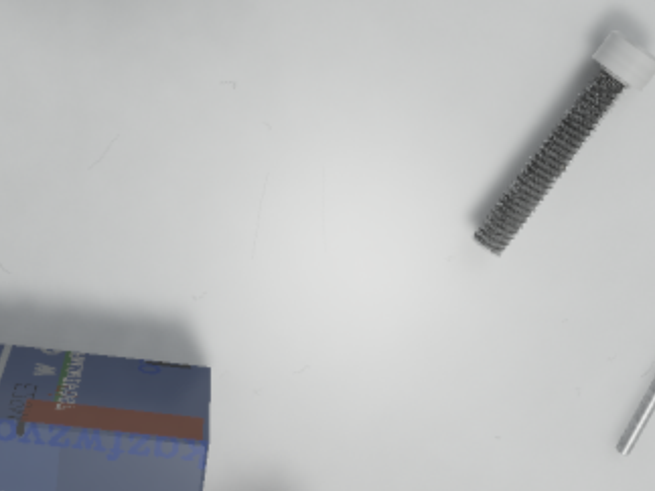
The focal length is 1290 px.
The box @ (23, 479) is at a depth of 0.260 m.
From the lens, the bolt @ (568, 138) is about 0.273 m away.
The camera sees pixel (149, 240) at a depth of 0.283 m.
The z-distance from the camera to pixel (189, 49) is 0.269 m.
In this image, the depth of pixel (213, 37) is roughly 0.268 m.
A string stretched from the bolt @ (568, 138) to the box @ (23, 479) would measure 0.133 m.
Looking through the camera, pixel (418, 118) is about 0.278 m away.
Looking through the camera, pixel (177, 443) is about 0.260 m away.
